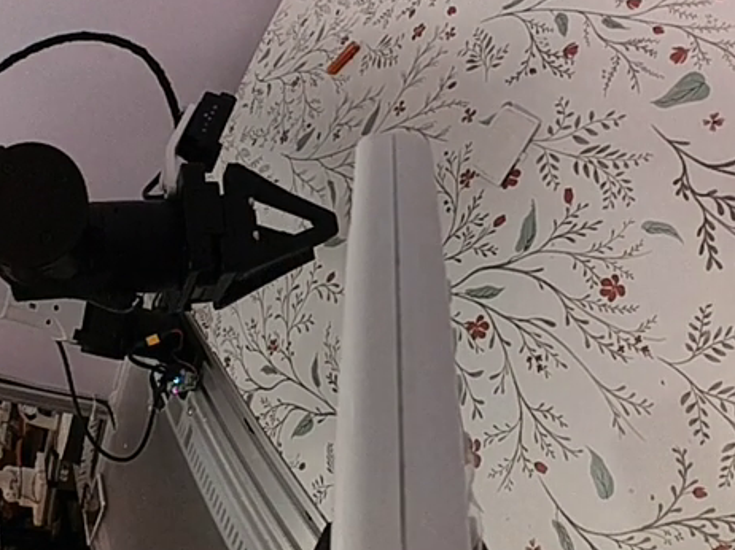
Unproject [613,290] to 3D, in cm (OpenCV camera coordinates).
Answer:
(12.4, 0.8, 25.6)

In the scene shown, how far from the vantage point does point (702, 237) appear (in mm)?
224

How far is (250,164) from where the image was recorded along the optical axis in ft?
2.11

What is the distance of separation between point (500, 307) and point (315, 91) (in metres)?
0.36

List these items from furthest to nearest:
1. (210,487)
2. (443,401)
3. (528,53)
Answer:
(210,487) → (528,53) → (443,401)

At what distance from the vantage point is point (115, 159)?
748 millimetres

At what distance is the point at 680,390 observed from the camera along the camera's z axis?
0.22 metres

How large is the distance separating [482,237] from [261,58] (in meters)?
0.54

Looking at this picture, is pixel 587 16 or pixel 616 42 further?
pixel 587 16

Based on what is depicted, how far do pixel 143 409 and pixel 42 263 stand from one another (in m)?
0.59

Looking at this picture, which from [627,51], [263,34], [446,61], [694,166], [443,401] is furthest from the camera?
[263,34]

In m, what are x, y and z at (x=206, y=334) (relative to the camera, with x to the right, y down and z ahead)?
(-0.190, 0.070, 0.619)

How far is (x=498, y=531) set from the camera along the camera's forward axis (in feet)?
0.88

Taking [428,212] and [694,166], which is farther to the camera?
[694,166]

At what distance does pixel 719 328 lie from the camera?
0.21m

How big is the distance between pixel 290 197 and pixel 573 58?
200mm

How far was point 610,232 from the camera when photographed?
264 mm

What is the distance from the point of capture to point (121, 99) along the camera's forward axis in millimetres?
720

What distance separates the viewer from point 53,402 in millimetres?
821

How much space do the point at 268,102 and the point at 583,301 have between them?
1.678ft

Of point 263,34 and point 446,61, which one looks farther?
point 263,34

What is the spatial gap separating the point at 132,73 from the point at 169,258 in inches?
21.86

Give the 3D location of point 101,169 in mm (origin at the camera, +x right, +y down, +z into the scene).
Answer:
(-401, -156, 740)
